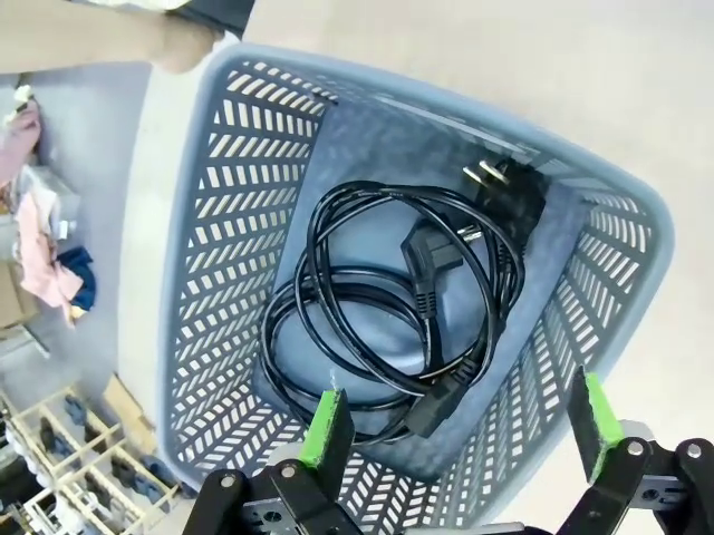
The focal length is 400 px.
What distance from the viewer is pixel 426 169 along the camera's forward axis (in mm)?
269

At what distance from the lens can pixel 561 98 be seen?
0.226 meters

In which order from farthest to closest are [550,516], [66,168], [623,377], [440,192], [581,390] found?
[66,168] → [550,516] → [623,377] → [440,192] → [581,390]

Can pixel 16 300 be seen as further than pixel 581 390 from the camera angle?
Yes

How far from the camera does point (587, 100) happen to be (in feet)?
0.720

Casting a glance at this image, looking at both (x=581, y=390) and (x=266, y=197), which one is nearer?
(x=581, y=390)

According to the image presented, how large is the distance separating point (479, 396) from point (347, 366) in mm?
107

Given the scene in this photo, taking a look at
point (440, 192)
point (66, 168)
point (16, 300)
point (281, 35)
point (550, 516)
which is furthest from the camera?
point (16, 300)

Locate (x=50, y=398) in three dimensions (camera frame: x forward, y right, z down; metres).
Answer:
(2.168, -2.172, 0.878)

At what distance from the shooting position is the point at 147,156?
4.993 feet

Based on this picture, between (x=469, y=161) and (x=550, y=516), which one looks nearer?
(x=469, y=161)

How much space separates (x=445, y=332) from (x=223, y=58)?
0.234 metres

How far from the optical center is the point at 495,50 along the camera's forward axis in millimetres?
232

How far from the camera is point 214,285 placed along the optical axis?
25.7cm

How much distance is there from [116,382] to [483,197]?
245.7 cm

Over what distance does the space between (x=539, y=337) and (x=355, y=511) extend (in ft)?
0.659

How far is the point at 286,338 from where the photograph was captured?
0.347 m

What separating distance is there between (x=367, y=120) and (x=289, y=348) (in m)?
0.201

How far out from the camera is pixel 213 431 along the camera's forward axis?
0.320m

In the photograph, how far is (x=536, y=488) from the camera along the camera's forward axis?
0.302 m

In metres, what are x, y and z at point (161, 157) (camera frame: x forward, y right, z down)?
(1.494, -0.818, -0.483)

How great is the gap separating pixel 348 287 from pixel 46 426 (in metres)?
2.907

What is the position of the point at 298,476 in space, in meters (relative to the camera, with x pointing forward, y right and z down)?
(0.095, -0.016, 0.052)
